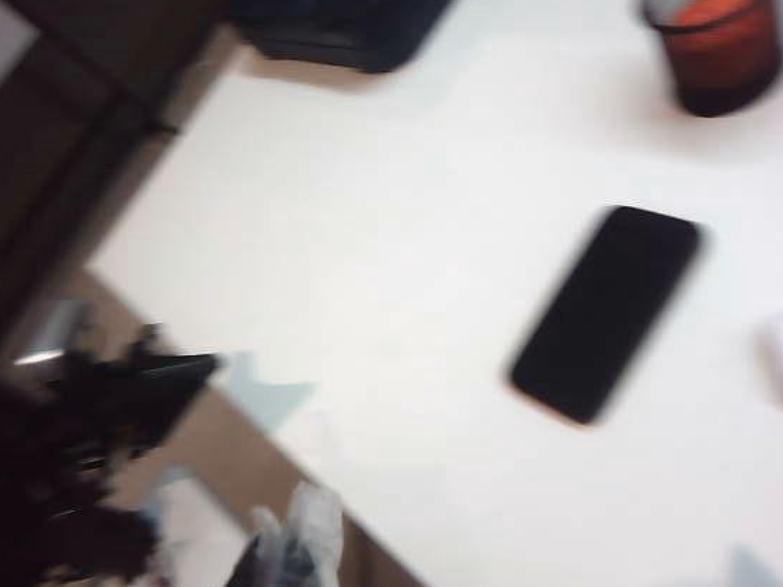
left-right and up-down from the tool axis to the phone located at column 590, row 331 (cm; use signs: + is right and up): [18.2, -19.1]
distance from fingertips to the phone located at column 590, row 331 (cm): 41.7
